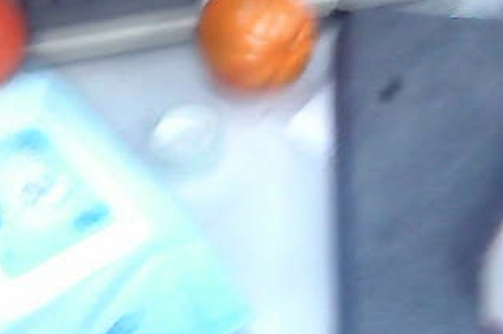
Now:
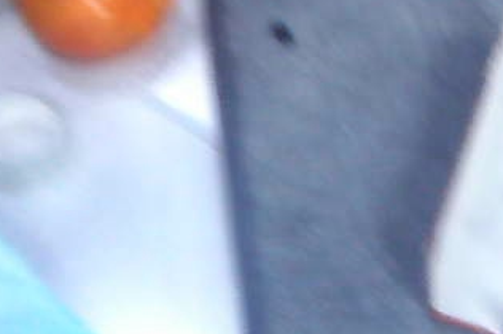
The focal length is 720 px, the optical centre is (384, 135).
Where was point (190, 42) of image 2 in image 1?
[319, 88]
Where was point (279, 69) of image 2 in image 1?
[386, 117]
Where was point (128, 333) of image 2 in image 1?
[246, 296]
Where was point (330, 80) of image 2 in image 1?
[424, 131]
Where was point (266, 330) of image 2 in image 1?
[355, 306]
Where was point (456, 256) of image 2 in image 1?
out of view
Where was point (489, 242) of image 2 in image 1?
out of view
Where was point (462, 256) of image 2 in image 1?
out of view
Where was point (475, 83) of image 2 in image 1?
out of view
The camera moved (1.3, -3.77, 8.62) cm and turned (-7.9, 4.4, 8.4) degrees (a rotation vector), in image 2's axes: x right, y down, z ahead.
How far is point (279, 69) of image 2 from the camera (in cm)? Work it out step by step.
Same point in image 1: (386, 117)
Lens distortion: small
With the camera's turn undone = (386, 117) rotated by (7.9, -4.4, -8.4) degrees = (320, 21)
Parallax in y = 21 - 69 = -48 px
Pixels from centre = 21 - 135 = -114 px
Depth = (focal length * move down - pixels from centre * move ahead) / parallax = (720 * (-3.77) - (-114) * 8.62) / (-48) = (-2714.4 - (-982.68)) / (-48) = -1731.72 / (-48) = 36.1 cm
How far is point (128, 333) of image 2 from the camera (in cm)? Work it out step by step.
Same point in image 1: (246, 296)
Lens distortion: small
With the camera's turn undone = (246, 296) rotated by (7.9, -4.4, -8.4) degrees = (210, 219)
Parallax in y = 219 - 333 = -114 px
Pixels from centre = 219 - 135 = 84 px
Depth = (focal length * move down - pixels from centre * move ahead) / parallax = (720 * (-3.77) - 84 * 8.62) / (-114) = (-2714.4 - 724.08) / (-114) = -3438.48 / (-114) = 30.2 cm
